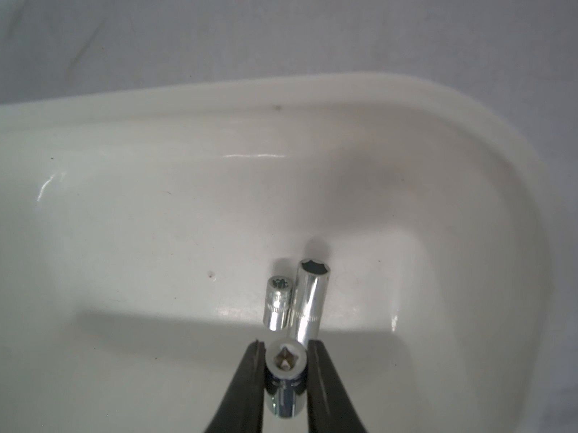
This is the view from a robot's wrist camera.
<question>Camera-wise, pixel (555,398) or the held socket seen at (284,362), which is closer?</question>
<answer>held socket seen at (284,362)</answer>
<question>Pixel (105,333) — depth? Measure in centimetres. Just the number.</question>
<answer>17</answer>
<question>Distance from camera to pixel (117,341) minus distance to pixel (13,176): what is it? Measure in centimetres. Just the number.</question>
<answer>3</answer>
